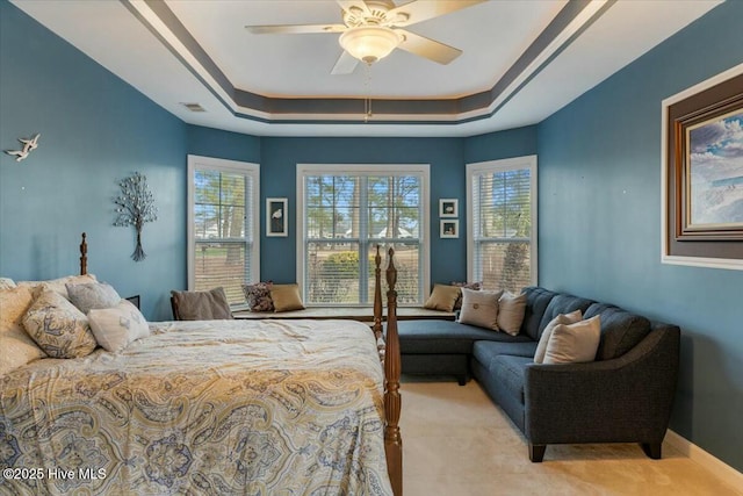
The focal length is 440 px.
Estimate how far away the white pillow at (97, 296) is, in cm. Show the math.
Edges: (69, 300), (116, 291)
True span ≈ 28.3 cm
Span in the image = √((116 − 69)² + (300 − 291)²) = 48 px
Distance from the camera = focal length × true span ÷ span in the image = 440 × 28.3 ÷ 48 = 259.4 cm
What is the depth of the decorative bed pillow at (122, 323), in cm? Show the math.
Edges: (94, 337), (140, 312)
True span ≈ 28.7 cm
Span in the image = √((140 − 94)² + (337 − 312)²) = 52 px
Distance from the camera = focal length × true span ÷ span in the image = 440 × 28.7 ÷ 52 = 242.8 cm
